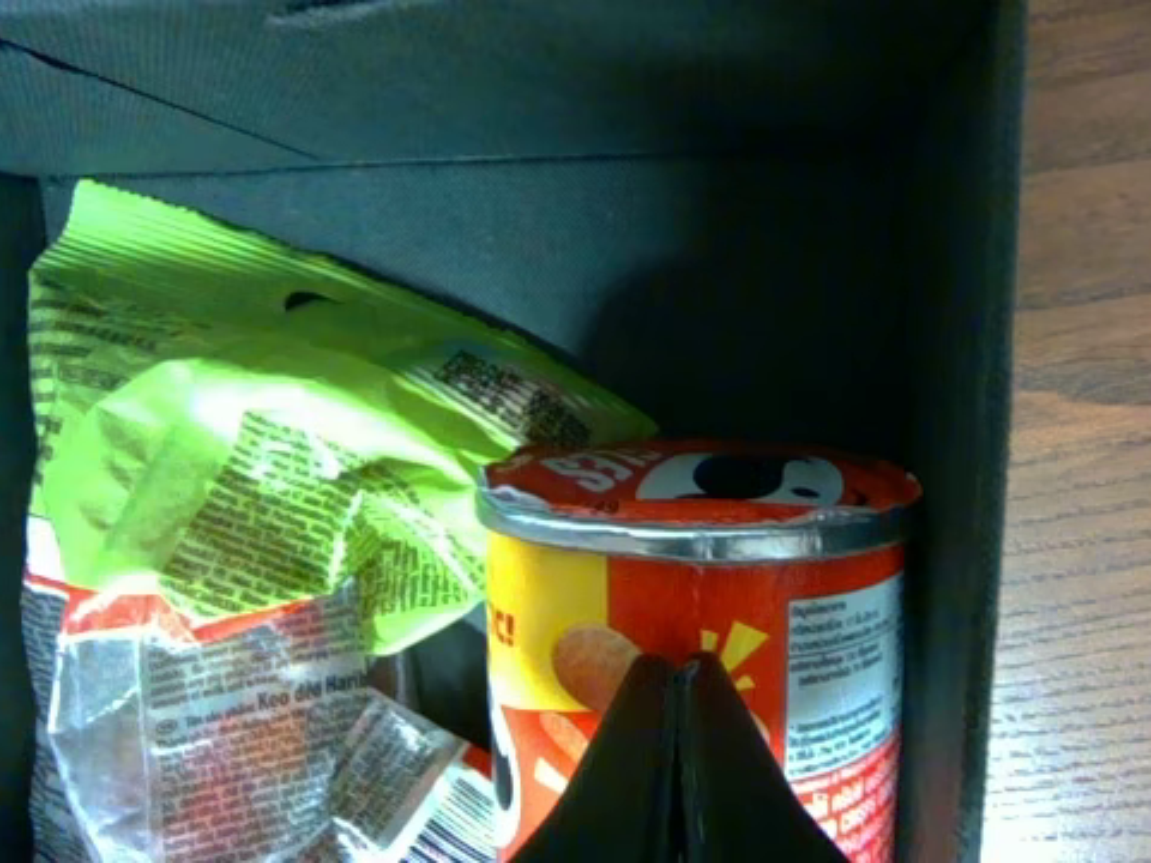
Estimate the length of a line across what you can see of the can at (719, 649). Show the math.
True span ~ 5.6 cm
Edge pixels: (489, 648), (899, 651)
Span in pixels = sqrt((899 - 489)**2 + (651 - 648)**2) = 410 px
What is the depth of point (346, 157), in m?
0.152
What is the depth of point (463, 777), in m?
0.153
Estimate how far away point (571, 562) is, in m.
0.099
